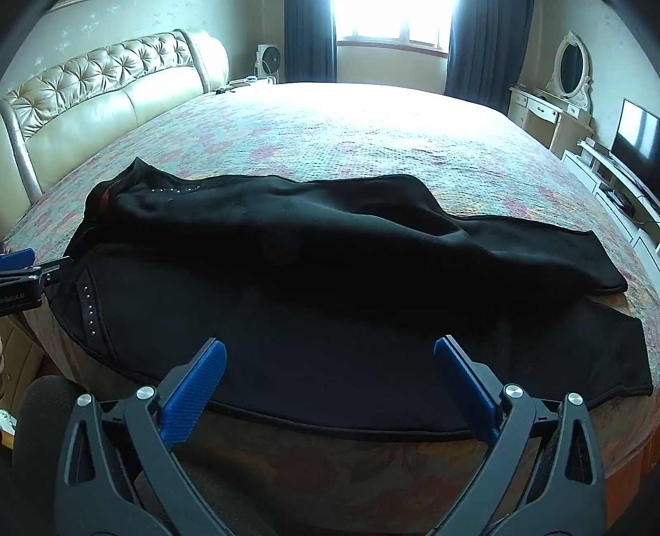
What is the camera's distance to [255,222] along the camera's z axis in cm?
21.7

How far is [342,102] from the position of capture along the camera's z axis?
710mm

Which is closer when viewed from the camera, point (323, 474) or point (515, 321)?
point (323, 474)

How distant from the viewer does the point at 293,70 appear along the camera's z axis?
2.357 m

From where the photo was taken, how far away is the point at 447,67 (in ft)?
6.629

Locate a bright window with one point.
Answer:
(387, 24)

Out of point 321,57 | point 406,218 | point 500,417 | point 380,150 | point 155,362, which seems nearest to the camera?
point 500,417

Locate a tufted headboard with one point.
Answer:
[103,86]

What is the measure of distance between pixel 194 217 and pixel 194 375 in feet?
0.646

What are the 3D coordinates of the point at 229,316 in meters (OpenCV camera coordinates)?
(-0.079, 0.038, 0.179)

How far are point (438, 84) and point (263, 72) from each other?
1.990 meters

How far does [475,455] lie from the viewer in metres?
0.106

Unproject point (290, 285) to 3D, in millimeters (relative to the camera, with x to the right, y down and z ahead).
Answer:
(-34, 15, 201)

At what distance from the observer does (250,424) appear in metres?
0.126

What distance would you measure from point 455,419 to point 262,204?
0.247 m

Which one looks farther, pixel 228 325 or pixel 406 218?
pixel 406 218

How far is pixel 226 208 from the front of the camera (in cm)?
24.2

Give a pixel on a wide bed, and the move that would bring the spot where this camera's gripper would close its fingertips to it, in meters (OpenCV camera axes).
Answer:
[371, 136], offset (0.074, -0.289, 0.314)

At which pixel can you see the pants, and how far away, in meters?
[330, 264], 0.212 meters

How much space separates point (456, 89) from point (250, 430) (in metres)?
3.269

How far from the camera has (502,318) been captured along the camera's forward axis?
17.4 cm
